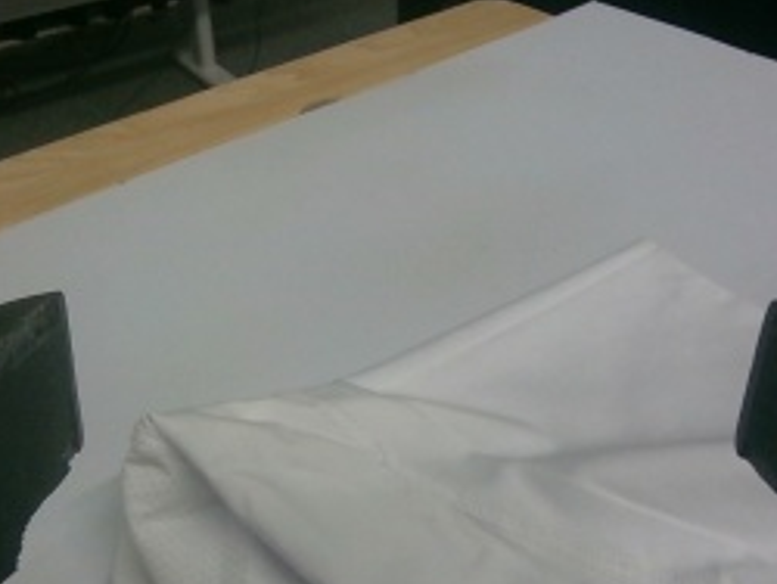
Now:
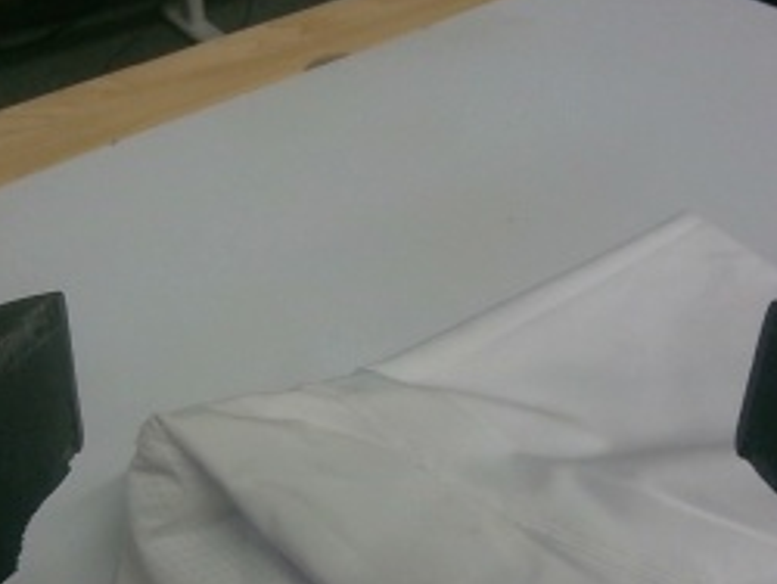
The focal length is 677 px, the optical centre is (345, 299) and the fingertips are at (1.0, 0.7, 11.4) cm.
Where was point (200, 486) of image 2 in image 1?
[186, 476]
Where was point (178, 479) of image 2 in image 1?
[167, 470]
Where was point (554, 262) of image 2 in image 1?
[519, 285]
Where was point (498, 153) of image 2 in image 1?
[474, 188]
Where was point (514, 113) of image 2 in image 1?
[490, 151]
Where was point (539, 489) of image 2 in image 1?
[488, 483]
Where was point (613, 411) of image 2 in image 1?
[563, 416]
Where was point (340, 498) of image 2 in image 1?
[310, 488]
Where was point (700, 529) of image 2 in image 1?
[632, 519]
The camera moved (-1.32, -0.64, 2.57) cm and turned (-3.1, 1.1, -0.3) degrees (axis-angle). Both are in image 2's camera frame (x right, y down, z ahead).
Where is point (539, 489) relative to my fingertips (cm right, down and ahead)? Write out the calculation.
In image 1: (488, 483)
Lens distortion: small
Without the rotation = (488, 483) rotated by (3.1, -1.1, 0.3) degrees = (472, 444)
Disparity in x = 472 − 539 = -67 px
Pixels from centre = 472 − 345 = 127 px
Depth = (focal length × move right − pixels from centre × move ahead) / disparity = (677 × (-1.32) − 127 × 2.57) / (-67) = (-893.64 − 326.39) / (-67) = -1220.03 / (-67) = 18.2 cm
Right of the camera = (x − centre x) × depth / focal length = (539 − 345) × 18.2 / 677 = 5.2 cm
Down from the camera = (y − centre y) × depth / focal length = (489 − 299) × 18.2 / 677 = 5.1 cm
From the fingertips = (right, down, depth) − fingertips = (5.2, 5.1, 18.2) − (1.0, 0.7, 11.4) = (4.2, 4.4, 6.8) cm
If I closed now, would that point be between the fingertips? no
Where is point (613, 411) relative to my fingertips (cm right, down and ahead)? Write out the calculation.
In image 1: (563, 416)
Lens distortion: small
Without the rotation = (563, 416) rotated by (3.1, -1.1, 0.3) degrees = (547, 379)
Disparity in x = 547 − 613 = -66 px
Pixels from centre = 547 − 345 = 202 px
Depth = (focal length × move right − pixels from centre × move ahead) / disparity = (677 × (-1.32) − 202 × 2.57) / (-66) = (-893.64 − 519.14) / (-66) = -1412.78 / (-66) = 21.4 cm
Right of the camera = (x − centre x) × depth / focal length = (613 − 345) × 21.4 / 677 = 8.5 cm
Down from the camera = (y − centre y) × depth / focal length = (411 − 299) × 21.4 / 677 = 3.5 cm
From the fingertips = (right, down, depth) − fingertips = (8.5, 3.5, 21.4) − (1.0, 0.7, 11.4) = (7.5, 2.8, 10.0) cm
If I closed now, would that point be between the fingertips? no
